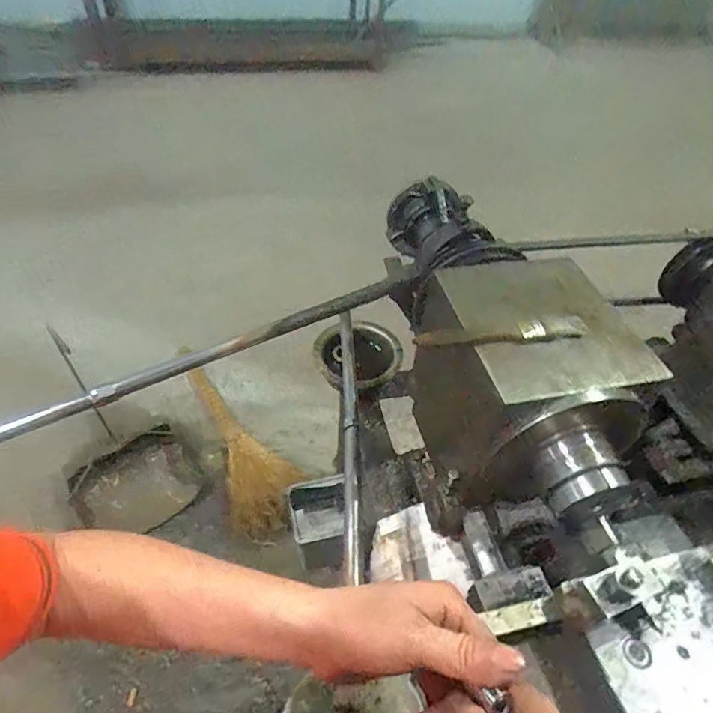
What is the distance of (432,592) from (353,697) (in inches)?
5.66

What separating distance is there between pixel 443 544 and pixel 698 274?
1.665 feet

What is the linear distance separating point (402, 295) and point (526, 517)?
0.288 metres

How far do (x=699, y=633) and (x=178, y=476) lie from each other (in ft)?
4.467

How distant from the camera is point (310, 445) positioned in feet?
4.984

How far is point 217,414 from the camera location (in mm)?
1515

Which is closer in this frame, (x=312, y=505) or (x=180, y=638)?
(x=180, y=638)

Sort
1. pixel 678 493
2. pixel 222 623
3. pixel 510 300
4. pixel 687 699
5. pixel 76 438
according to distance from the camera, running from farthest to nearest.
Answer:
pixel 76 438, pixel 678 493, pixel 510 300, pixel 687 699, pixel 222 623

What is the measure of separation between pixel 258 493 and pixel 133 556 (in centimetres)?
114.6

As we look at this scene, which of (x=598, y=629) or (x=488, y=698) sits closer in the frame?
(x=488, y=698)

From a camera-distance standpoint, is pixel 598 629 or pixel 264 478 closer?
pixel 598 629

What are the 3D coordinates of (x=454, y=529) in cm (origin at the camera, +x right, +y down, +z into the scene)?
(10.2, 18.1, 51.5)

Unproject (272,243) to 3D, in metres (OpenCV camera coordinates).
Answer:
(-0.206, -0.278, 1.206)

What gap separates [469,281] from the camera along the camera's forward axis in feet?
1.626

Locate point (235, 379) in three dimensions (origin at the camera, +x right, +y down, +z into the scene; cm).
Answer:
(-41.7, 7.9, 169.9)

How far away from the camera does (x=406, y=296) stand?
1.971 ft

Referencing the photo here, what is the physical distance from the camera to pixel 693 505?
0.605 metres

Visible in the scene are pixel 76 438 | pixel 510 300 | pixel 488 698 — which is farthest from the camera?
pixel 76 438

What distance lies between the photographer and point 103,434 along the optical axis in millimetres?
1402

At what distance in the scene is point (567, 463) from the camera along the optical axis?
16.07 inches

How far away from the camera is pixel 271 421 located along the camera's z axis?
169.1cm

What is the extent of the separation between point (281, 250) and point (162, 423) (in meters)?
0.655

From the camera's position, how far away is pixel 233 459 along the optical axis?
4.722 feet
